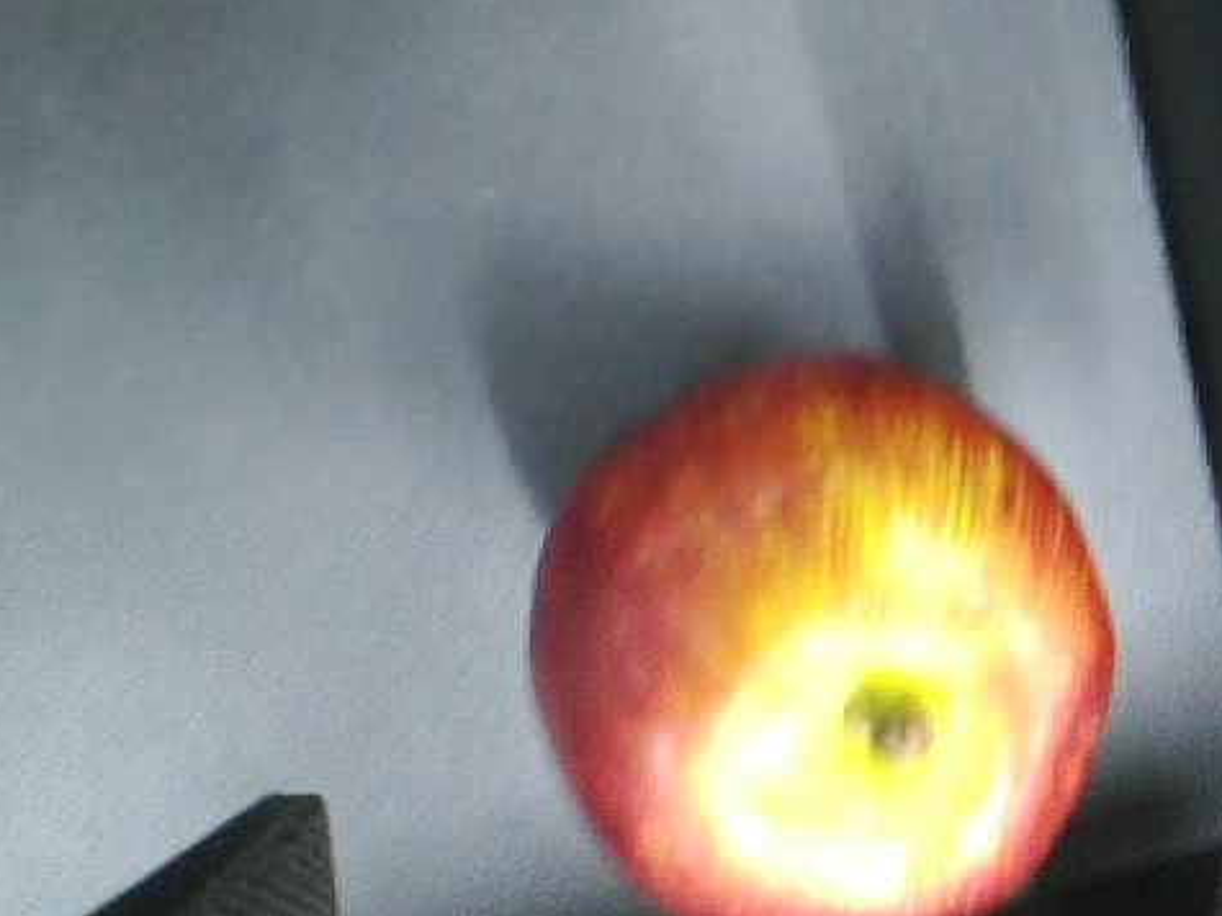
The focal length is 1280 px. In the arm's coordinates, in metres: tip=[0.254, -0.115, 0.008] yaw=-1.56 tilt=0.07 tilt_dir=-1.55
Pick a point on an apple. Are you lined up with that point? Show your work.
Apple: pixel (824, 634)
Spot straight below the gripper: (781, 771)
Gap right in the picture ≈ 0.005 m
Gap up in the picture ≈ 0.015 m
Picture right, in the arm's axes = (cos(yaw), sin(yaw)) = (cos(-1.56), sin(-1.56)) = (0.011, -1.000)
Picture up, in the arm's axes = (-sin(yaw), cos(yaw)) = (1.000, 0.011)
Move = gap right · picture right + gap up · picture up = 0.005 · (0.011, -1.000) + 0.015 · (1.000, 0.011) = (0.015, -0.005) m
New position = tip + move = (0.254, -0.115) + (0.015, -0.005) = (0.269, -0.120) m
Length of the move = √(0.015² + (-0.005)²) = 0.016 m
Lined up (within 0.02 m)? 0.016 < 0.02, so yes
